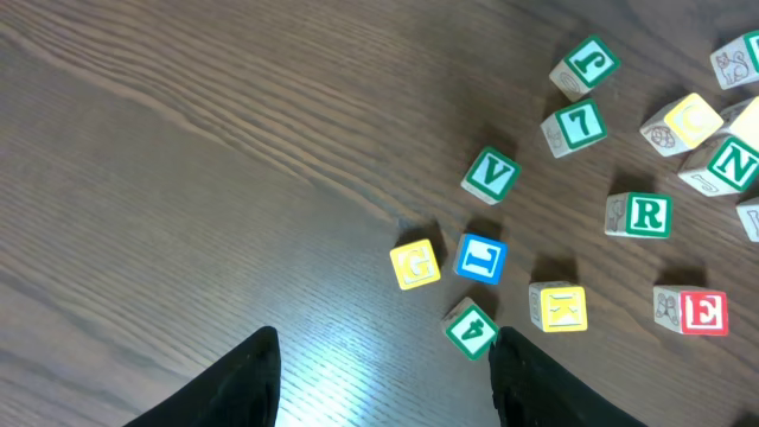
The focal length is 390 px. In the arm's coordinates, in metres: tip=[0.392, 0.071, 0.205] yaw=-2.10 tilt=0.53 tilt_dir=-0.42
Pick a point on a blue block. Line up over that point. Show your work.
Blue block: pixel (480, 256)
Going straight down, the gripper lands at: (395, 280)
Offset right in the picture: about 0.060 m
Offset up in the picture: about 0.018 m
Picture right, in the arm's axes = (cos(yaw), sin(yaw)) = (cos(-2.10), sin(-2.10)) = (-0.505, -0.863)
Picture up, in the arm's axes = (-sin(yaw), cos(yaw)) = (0.863, -0.505)
Move = offset right * picture right + offset up * picture up = 0.060 * (-0.505, -0.863) + 0.018 * (0.863, -0.505) = (-0.015, -0.061) m
Target = tip + move = (0.392, 0.071) + (-0.015, -0.061) = (0.377, 0.010) m
Distance to move = sqrt((-0.015)^2 + (-0.061)^2) = 0.063 m
Lined up to begin with (within 0.02 m)? 0.063 >= 0.02, so no
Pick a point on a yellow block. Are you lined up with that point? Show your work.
Yellow block: pixel (412, 256)
Going straight down, the gripper lands at: (395, 280)
Offset right in the picture: about 0.012 m
Offset up in the picture: about 0.017 m
Picture right, in the arm's axes = (cos(yaw), sin(yaw)) = (cos(-2.10), sin(-2.10)) = (-0.505, -0.863)
Picture up, in the arm's axes = (-sin(yaw), cos(yaw)) = (0.863, -0.505)
Move = offset right * picture right + offset up * picture up = 0.012 * (-0.505, -0.863) + 0.017 * (0.863, -0.505) = (0.009, -0.019) m
Target = tip + move = (0.392, 0.071) + (0.009, -0.019) = (0.401, 0.052) m
Distance to move = sqrt(0.009^2 + (-0.019)^2) = 0.021 m
Lined up (within 0.02 m)? 0.021 >= 0.02, so no
